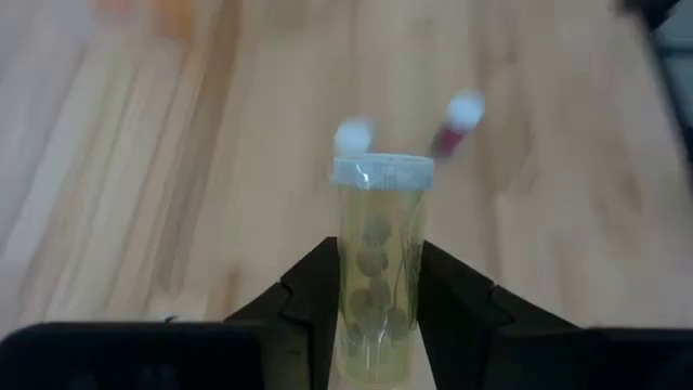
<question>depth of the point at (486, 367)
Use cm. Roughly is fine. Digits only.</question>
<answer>6</answer>
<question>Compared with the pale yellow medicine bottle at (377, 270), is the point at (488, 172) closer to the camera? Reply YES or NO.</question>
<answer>NO.</answer>
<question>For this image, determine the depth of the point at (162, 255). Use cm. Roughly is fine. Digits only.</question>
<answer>27</answer>
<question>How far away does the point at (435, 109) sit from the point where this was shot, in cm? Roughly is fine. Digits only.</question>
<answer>34</answer>
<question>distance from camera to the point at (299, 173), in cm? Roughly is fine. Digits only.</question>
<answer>31</answer>
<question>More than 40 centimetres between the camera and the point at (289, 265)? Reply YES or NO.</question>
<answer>NO.</answer>
